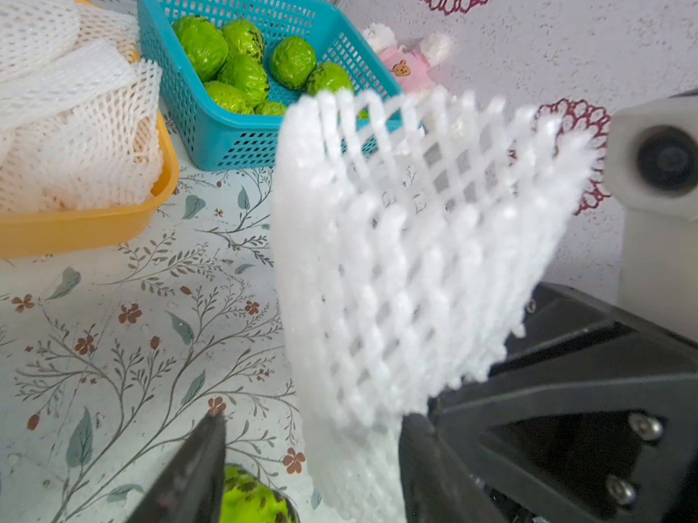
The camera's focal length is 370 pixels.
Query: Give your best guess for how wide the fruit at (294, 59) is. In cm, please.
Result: 6.1 centimetres
